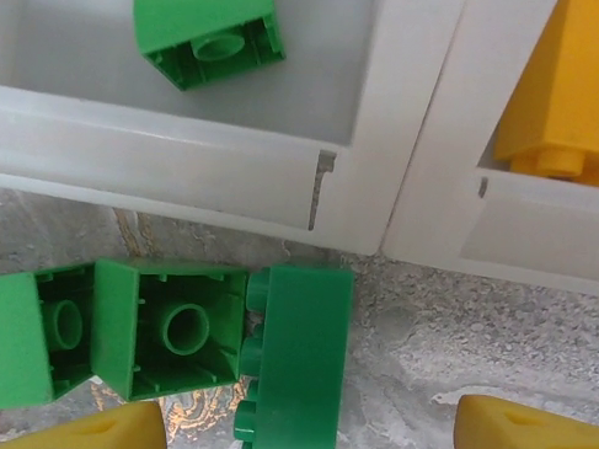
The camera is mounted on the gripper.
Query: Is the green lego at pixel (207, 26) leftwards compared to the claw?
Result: Yes
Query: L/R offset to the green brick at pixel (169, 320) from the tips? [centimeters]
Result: Left by 3.5 cm
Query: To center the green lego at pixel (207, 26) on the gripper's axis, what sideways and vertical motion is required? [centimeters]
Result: Left by 2.3 cm; up by 7.0 cm
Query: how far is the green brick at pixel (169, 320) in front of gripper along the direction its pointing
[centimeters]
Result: Approximately 3.0 cm
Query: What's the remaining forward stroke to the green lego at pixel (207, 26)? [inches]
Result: Approximately 1.8 in
